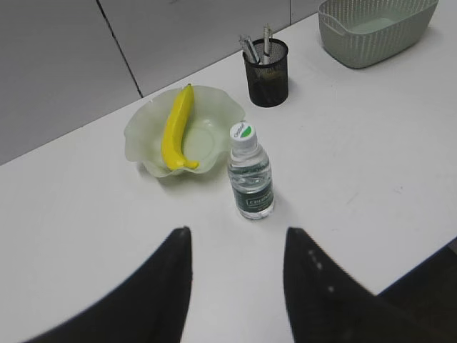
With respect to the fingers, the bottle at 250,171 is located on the right.
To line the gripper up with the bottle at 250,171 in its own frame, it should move 0.9 in to the right and 4.1 in down.
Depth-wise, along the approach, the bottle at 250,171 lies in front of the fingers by 12.2 in.
